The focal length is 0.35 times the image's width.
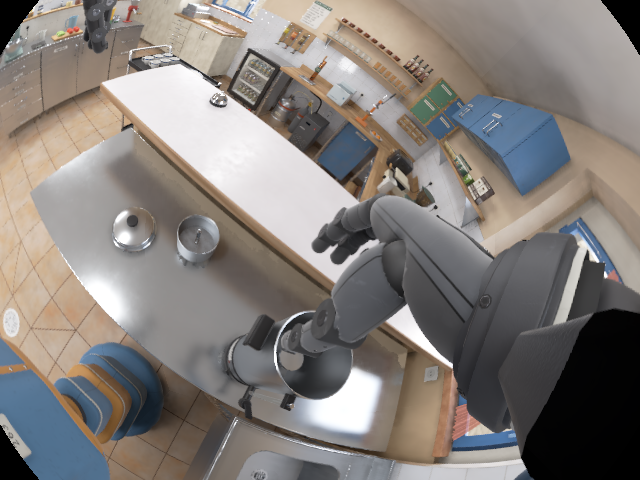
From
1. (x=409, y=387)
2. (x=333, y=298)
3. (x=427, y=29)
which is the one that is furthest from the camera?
(x=427, y=29)

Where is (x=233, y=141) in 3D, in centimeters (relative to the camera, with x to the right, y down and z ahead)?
(-31.2, -35.5, 70.8)

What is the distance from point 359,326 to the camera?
3.63 inches

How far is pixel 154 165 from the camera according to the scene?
742mm

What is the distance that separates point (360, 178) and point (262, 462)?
11.896 feet

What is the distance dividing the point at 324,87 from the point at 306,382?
326.6 centimetres

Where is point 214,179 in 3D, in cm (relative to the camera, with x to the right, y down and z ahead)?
(-30.9, -17.7, 58.5)

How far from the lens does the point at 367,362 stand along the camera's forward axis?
0.912 meters

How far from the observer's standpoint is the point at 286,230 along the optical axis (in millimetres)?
658

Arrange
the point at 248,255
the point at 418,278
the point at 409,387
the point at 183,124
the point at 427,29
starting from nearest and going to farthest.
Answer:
1. the point at 418,278
2. the point at 183,124
3. the point at 248,255
4. the point at 409,387
5. the point at 427,29

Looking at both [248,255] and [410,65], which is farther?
[410,65]

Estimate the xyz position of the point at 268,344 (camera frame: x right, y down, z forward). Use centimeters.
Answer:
(-9.2, 18.6, 35.9)

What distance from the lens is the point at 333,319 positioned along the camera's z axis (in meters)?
0.099

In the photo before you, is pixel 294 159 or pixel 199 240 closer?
pixel 199 240

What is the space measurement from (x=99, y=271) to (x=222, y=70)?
3815mm

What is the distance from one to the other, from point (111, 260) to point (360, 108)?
322.7cm

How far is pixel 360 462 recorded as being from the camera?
23.66 inches

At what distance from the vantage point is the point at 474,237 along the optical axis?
1158mm

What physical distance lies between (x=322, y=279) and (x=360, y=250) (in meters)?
0.227

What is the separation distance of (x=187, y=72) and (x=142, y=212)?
757mm

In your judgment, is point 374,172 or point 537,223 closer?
point 537,223

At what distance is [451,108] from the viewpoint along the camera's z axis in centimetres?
210.9

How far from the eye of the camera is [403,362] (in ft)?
3.414
